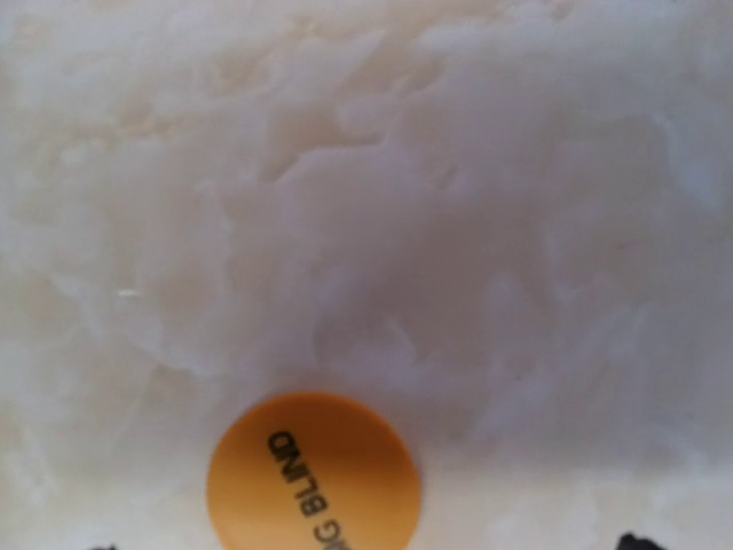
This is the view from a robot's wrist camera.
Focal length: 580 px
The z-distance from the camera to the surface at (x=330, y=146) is 13.3 centimetres.
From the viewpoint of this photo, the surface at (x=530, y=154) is 13.3 centimetres away.
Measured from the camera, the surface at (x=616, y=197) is 13.3 centimetres away.
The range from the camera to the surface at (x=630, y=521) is 13.0 centimetres.
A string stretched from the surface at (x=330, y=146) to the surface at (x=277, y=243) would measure 2.6 centimetres.
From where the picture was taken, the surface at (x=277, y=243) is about 13.3 centimetres away.
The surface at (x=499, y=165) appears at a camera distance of 13.3 centimetres.
